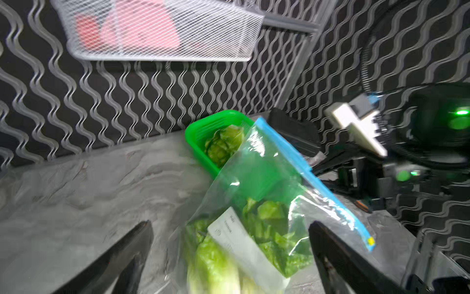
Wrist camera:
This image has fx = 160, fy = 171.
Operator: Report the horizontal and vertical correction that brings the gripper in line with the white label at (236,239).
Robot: right: 0.8 cm, down: 15.0 cm
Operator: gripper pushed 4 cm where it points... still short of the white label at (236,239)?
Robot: yes
